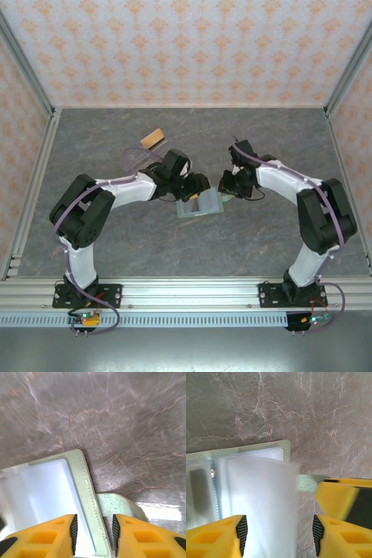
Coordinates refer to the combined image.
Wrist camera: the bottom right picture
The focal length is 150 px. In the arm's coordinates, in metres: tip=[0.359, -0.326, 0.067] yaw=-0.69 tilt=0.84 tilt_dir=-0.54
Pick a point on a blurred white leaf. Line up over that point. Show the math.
Blurred white leaf: at (261, 504)
Where the gripper would land: (236, 495)
Gap right in the image: about 0.024 m
Gap up in the image: about -0.021 m
Image right, in the arm's axes = (cos(yaw), sin(yaw)) = (cos(-0.69), sin(-0.69)) = (0.771, -0.637)
Image up, in the arm's axes = (-sin(yaw), cos(yaw)) = (0.637, 0.771)
Move = gap right * image right + gap up * image up = 0.024 * (0.771, -0.637) + (-0.021) * (0.637, 0.771) = (0.005, -0.031) m
New position = tip + move = (0.359, -0.326) + (0.005, -0.031) = (0.364, -0.357) m
Distance to move = sqrt(0.005^2 + (-0.031)^2) = 0.031 m
Lined up already (within 0.02 m)? 0.031 >= 0.02, so no
